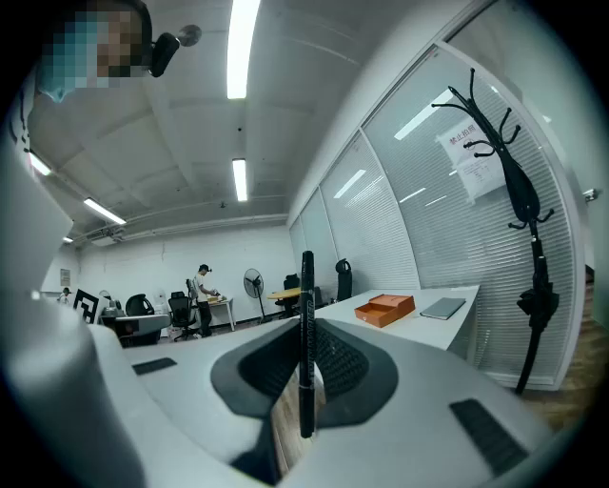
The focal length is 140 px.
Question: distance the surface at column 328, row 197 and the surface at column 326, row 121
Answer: 3.8 feet

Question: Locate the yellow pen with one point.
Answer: I'd need a view that shows the yellow pen, and this one doesn't.

